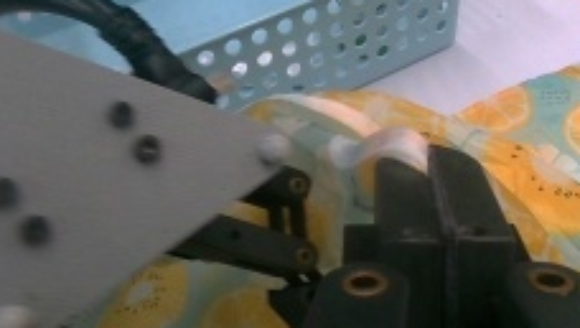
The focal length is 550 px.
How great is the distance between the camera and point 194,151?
0.08 metres

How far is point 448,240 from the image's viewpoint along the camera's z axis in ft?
0.32

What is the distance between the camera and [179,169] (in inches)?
3.26

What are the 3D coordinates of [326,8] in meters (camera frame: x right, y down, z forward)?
(0.021, -0.083, 0.295)

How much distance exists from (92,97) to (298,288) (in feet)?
0.36

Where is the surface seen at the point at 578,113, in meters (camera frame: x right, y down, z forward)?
(0.166, -0.029, 0.298)

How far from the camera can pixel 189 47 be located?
0.908 feet

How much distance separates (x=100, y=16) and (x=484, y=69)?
0.28 meters

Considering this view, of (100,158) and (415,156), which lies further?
(415,156)

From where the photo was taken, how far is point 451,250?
9.6cm

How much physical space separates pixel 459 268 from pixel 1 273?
68 mm

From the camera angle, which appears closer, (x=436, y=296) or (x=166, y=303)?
(x=436, y=296)

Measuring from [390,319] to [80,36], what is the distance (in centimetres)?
41.6

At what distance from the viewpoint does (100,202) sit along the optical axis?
7.7 centimetres

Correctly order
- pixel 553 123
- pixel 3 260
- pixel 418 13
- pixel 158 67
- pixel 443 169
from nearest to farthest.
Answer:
pixel 3 260 < pixel 158 67 < pixel 443 169 < pixel 553 123 < pixel 418 13

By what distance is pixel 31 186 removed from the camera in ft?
0.24

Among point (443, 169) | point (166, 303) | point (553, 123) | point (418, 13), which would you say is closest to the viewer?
point (443, 169)

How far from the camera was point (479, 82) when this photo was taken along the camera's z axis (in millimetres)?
338

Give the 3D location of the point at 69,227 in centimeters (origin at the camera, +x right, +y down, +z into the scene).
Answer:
(-2.8, 0.8, 7.5)

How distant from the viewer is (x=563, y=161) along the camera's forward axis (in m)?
0.28

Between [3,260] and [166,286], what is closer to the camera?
[3,260]

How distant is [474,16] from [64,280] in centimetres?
36.9
